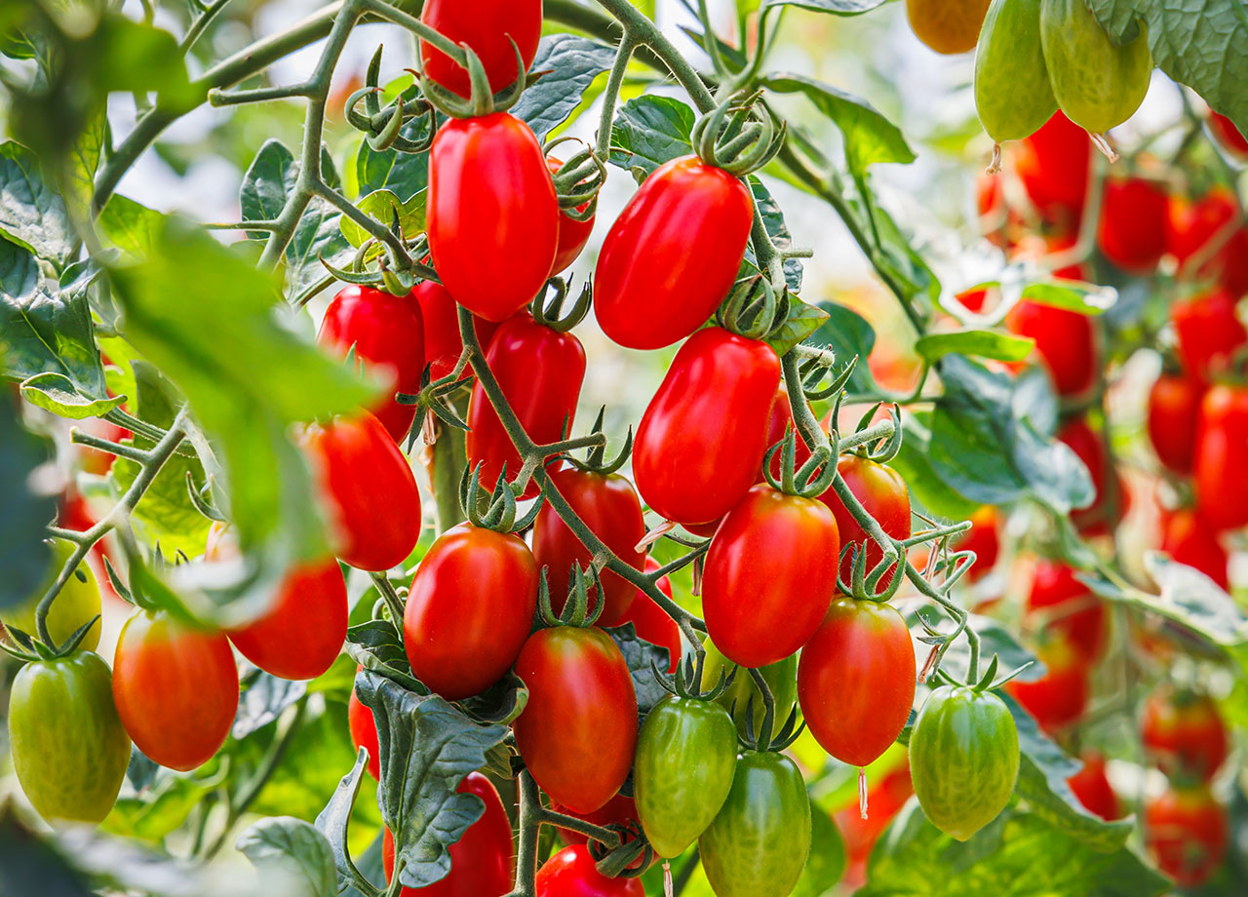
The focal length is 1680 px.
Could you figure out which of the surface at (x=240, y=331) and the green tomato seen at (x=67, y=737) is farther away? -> green tomato seen at (x=67, y=737)
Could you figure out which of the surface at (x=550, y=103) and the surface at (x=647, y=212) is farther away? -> surface at (x=550, y=103)
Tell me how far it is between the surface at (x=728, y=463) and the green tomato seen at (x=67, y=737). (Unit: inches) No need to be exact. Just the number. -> 6
